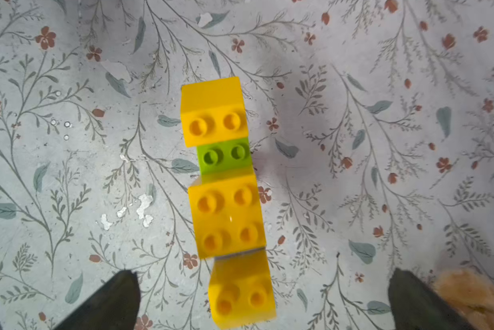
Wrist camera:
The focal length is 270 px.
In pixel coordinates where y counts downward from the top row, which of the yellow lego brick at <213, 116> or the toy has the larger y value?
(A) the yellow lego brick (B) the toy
B
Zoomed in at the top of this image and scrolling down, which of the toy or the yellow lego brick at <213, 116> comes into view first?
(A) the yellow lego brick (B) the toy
A
